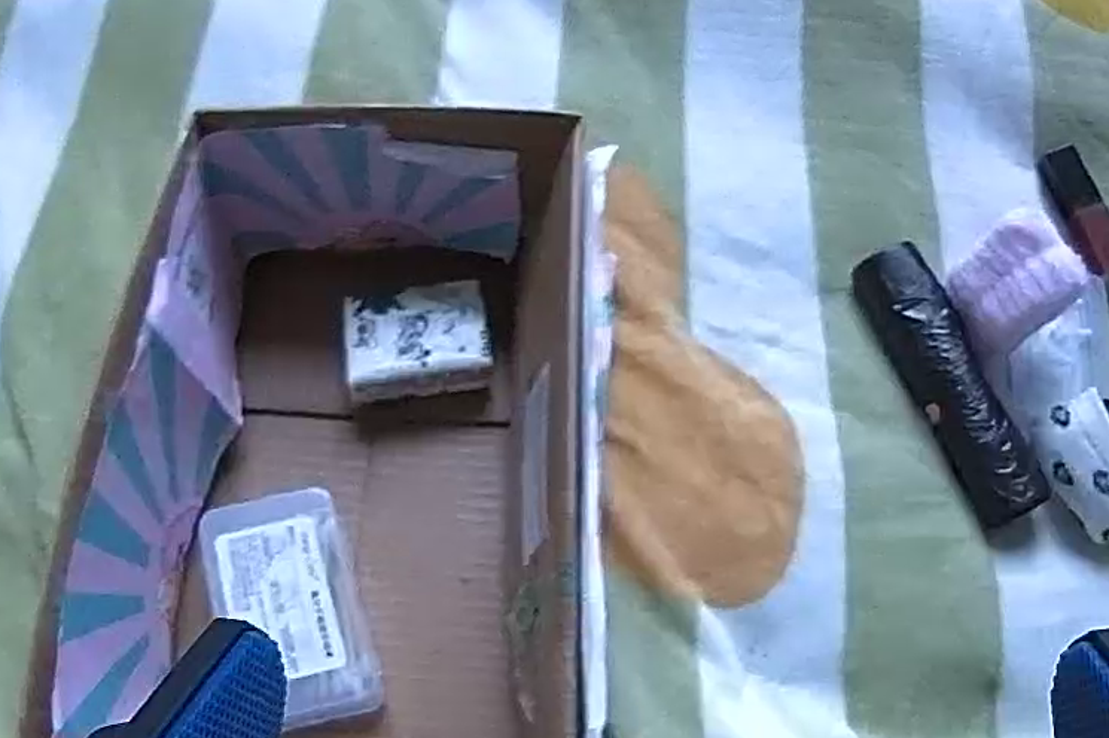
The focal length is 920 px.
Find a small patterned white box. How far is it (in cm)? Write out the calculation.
Location: (420, 341)
Edge pixels: (342, 355), (491, 332)
Size in pixels = √((491 - 342)² + (355 - 332)²) = 151 px
Actual size ≈ 6.6 cm
Distance = focal length × actual size / size in pixels = 920 × 6.6 / 151 = 40.2 cm
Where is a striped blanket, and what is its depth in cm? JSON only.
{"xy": [820, 55], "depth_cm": 50.2}
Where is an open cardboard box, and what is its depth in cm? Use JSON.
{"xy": [560, 414], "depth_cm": 30.2}
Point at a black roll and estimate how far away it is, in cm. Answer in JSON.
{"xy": [947, 384], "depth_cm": 42.7}
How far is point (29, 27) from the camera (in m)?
0.427
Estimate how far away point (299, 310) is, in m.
0.404
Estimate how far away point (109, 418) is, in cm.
27.5
